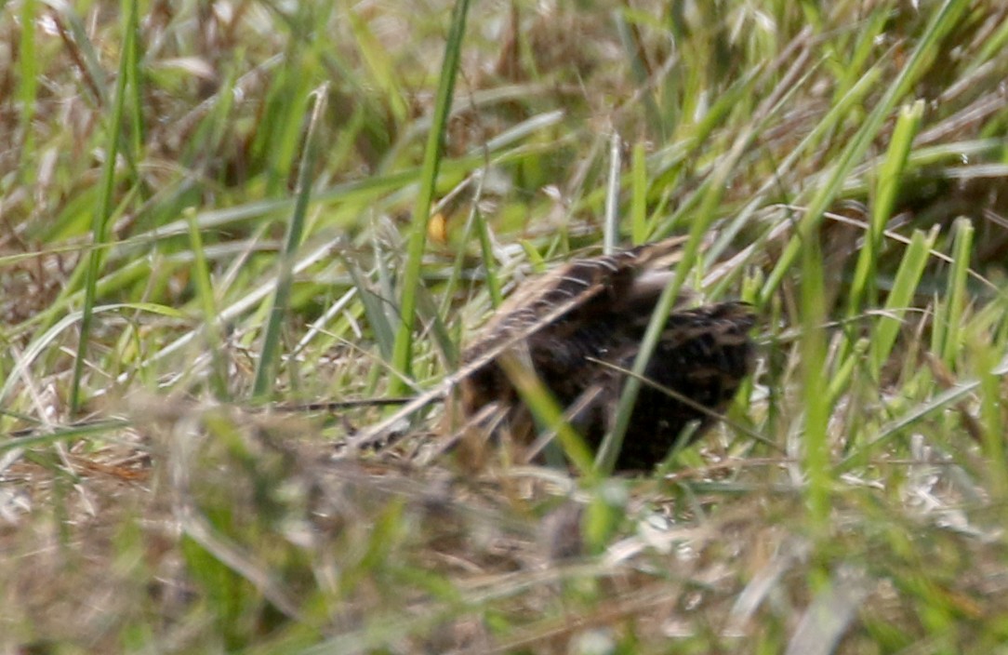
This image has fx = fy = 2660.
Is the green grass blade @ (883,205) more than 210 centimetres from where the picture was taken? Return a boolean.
false
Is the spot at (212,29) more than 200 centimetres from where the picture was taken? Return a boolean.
false
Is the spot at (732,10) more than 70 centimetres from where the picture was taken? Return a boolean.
true
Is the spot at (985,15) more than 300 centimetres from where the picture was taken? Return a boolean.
false
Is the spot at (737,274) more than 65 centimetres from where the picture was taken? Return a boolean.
true
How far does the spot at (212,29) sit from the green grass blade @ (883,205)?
I get 0.429 metres.
